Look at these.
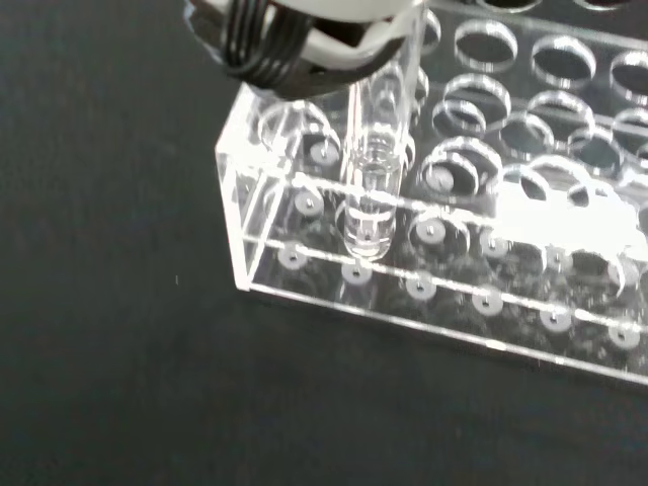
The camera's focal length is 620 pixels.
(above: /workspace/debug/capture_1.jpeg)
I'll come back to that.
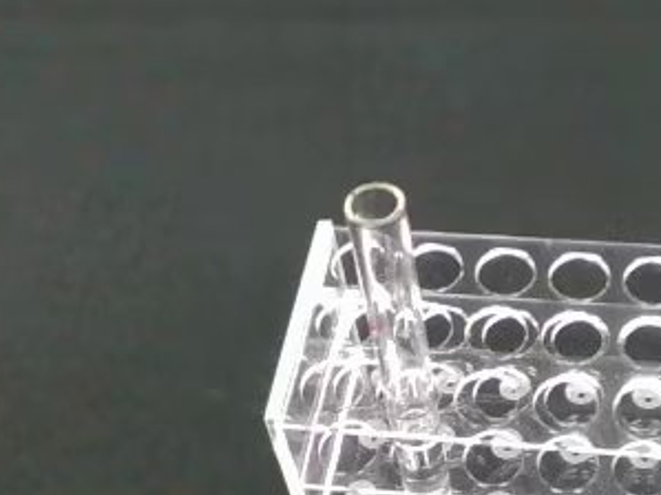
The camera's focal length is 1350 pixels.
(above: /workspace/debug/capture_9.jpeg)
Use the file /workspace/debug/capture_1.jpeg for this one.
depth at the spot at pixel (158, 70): 278 millimeters
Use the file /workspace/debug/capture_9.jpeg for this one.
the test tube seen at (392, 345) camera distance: 389 millimeters
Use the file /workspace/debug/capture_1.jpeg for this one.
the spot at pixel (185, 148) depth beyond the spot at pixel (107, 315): 40 millimeters
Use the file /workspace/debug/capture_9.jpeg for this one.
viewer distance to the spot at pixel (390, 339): 387 millimeters
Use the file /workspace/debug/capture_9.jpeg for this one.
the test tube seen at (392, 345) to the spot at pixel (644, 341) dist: 98 millimeters
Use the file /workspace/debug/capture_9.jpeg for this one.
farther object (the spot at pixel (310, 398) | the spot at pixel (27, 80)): the spot at pixel (27, 80)
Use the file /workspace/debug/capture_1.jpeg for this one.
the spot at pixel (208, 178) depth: 249 millimeters
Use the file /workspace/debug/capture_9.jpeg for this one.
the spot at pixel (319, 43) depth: 625 millimeters
